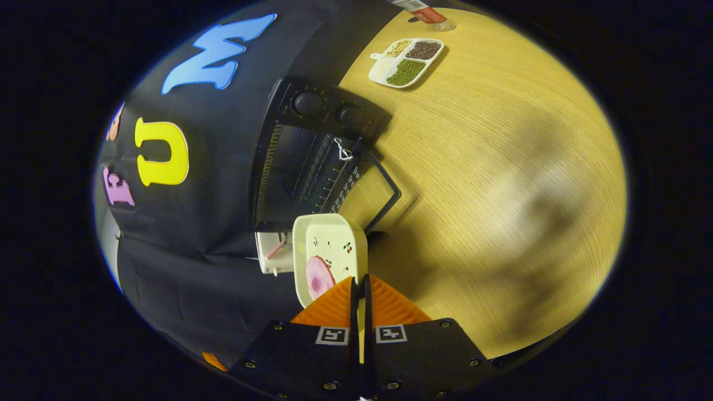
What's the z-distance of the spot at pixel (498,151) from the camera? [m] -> approx. 0.135 metres
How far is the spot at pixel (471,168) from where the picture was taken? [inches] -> approx. 6.5 inches
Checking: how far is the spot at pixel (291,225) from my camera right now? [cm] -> approx. 38.5 centimetres
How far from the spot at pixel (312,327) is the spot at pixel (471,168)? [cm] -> approx. 21.2 centimetres
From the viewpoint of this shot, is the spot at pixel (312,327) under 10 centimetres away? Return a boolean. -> true
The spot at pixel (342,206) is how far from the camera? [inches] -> approx. 14.1 inches
